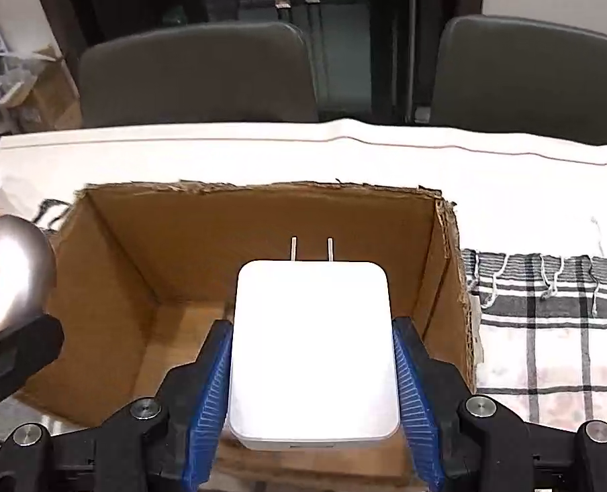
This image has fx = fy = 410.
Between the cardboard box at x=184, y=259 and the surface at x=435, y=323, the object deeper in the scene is the cardboard box at x=184, y=259.
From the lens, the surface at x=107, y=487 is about 5.6 cm away.
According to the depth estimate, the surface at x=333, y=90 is 155.6 cm from the camera.
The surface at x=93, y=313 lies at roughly 26.3 cm from the camera.
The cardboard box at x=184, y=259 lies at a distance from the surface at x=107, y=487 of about 24.8 cm.
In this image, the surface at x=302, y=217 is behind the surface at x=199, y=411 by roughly 16.3 cm.
